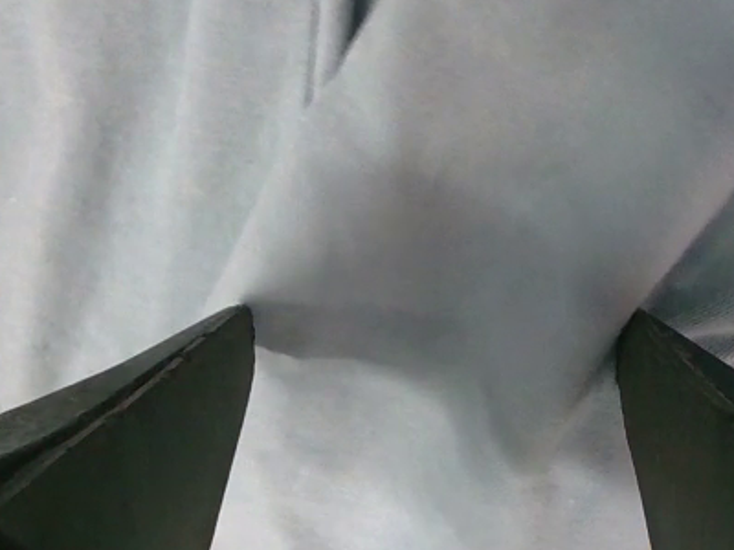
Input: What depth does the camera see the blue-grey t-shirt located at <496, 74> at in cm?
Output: 12.2 centimetres
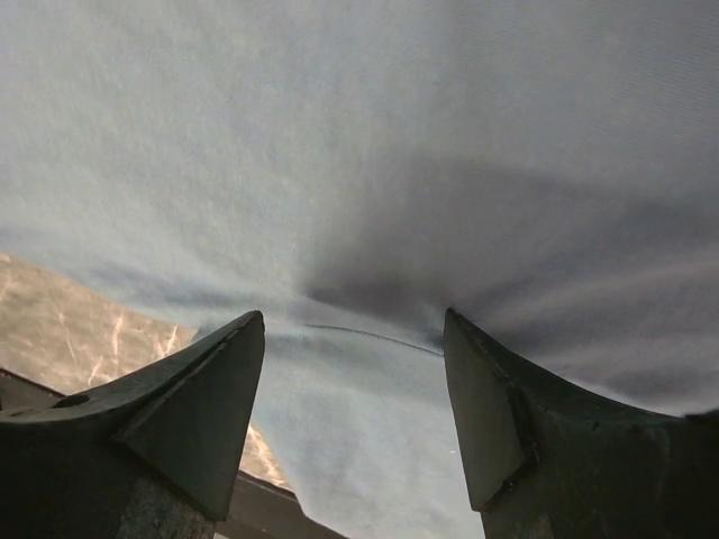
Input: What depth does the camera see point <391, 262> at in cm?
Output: 14.4 centimetres
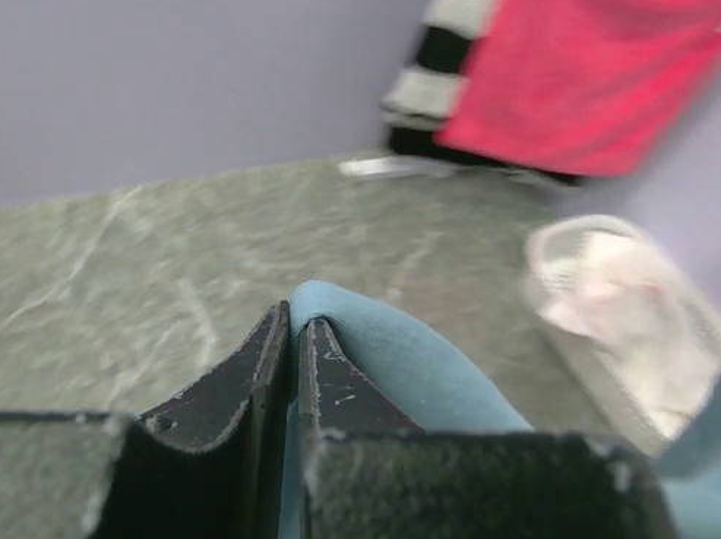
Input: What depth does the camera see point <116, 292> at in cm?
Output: 68.0 centimetres
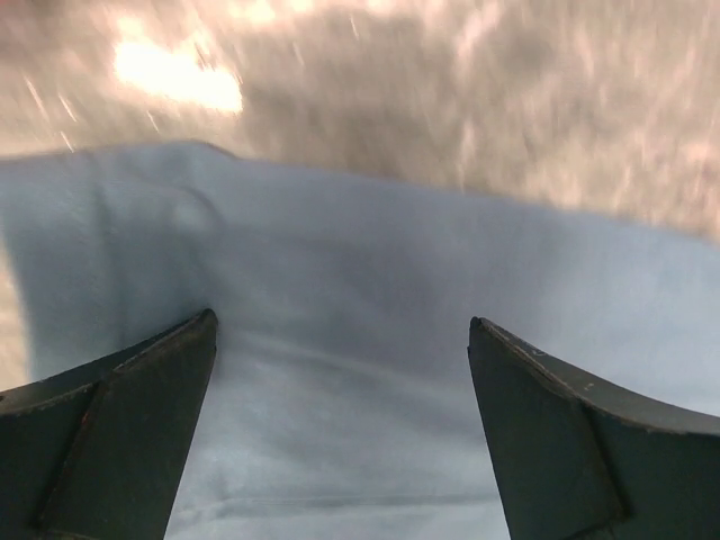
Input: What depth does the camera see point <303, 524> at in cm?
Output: 19.3 centimetres
